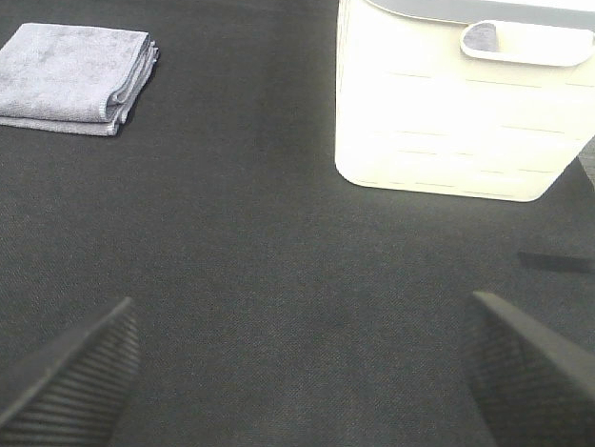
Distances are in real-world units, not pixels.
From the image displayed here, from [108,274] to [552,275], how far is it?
0.387 metres

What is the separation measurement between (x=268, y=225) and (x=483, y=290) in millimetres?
197

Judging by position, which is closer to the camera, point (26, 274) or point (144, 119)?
point (26, 274)

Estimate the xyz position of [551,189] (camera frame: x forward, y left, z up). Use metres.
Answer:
(0.500, -0.265, 0.036)

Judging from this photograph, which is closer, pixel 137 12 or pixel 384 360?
pixel 384 360

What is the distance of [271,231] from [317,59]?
0.282m

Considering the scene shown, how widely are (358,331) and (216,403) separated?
12.1 cm

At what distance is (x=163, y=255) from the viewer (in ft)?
1.360

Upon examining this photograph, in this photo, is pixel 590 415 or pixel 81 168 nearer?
pixel 590 415

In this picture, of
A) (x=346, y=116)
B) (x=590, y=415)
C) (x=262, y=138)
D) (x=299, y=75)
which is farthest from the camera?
(x=299, y=75)

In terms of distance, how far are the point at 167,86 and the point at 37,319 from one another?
0.301 meters

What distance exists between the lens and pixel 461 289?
41.7 cm

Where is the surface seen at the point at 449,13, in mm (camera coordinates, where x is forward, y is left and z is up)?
(308, -99, 137)

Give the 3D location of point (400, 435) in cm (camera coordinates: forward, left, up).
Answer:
(34.1, -7.2, -14.7)

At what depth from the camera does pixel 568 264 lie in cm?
44.1

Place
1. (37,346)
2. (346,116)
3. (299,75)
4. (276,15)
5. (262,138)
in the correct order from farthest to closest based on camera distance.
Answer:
1. (276,15)
2. (299,75)
3. (262,138)
4. (346,116)
5. (37,346)

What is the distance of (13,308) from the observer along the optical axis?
0.376 m

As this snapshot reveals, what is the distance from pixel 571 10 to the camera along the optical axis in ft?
1.001

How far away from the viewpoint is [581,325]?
40.4 cm

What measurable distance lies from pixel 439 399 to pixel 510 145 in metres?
0.221

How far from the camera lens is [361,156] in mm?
445

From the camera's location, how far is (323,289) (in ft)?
1.334

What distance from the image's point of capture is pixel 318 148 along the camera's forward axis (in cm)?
51.1
